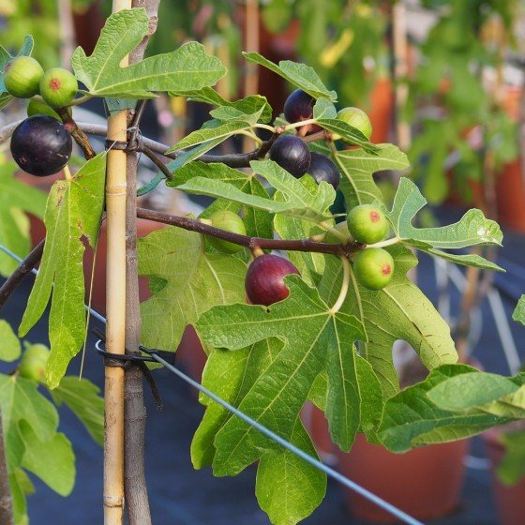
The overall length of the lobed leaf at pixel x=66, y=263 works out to 0.146 m.
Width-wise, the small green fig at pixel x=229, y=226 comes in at 0.029 m.
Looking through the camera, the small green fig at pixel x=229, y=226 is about 0.993 m away.
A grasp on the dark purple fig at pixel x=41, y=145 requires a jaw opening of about 0.038 m.
